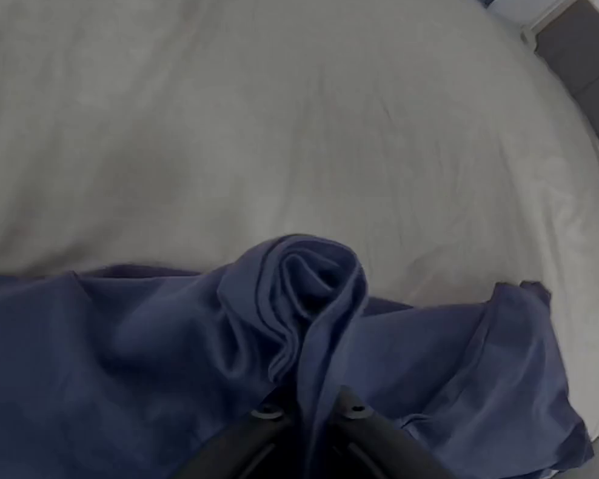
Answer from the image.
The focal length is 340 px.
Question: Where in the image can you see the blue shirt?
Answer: [116, 375]

